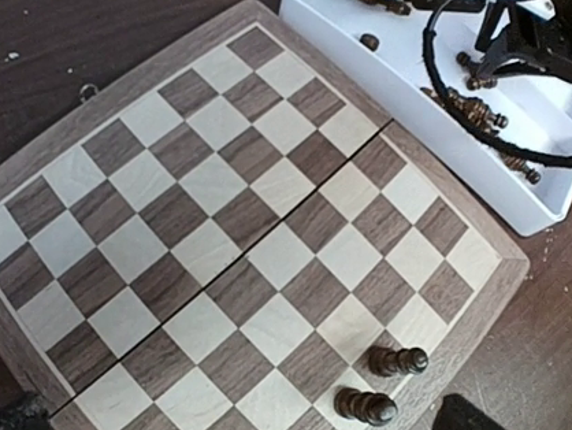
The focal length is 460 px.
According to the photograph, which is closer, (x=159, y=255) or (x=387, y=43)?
(x=159, y=255)

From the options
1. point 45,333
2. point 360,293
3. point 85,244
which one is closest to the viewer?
point 45,333

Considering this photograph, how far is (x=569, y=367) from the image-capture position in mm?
302

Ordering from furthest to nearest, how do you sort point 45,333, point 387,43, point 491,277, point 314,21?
point 387,43
point 314,21
point 491,277
point 45,333

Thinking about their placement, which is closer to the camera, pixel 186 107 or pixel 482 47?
pixel 186 107

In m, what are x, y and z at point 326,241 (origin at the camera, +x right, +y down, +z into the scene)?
(0.024, 0.016, 0.273)

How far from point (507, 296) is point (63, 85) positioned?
0.347 meters

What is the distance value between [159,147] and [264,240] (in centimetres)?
8.7

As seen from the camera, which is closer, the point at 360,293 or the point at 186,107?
the point at 360,293

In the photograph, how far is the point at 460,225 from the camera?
294 millimetres

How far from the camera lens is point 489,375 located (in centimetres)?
28.9

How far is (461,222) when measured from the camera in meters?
0.295

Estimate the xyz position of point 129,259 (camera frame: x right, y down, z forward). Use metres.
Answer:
(-0.088, 0.026, 0.248)

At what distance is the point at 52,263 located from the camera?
23.8 centimetres

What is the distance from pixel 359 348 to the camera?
25.6 centimetres

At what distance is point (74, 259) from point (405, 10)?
32.9 centimetres

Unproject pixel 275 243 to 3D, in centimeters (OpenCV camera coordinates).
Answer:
(-0.6, 1.6, 26.7)

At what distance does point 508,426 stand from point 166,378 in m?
0.235

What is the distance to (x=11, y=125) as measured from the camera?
285 mm

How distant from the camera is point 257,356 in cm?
24.4

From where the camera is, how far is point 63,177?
10.09 inches

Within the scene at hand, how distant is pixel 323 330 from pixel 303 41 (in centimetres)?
20.2

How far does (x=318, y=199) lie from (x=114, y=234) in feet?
0.404
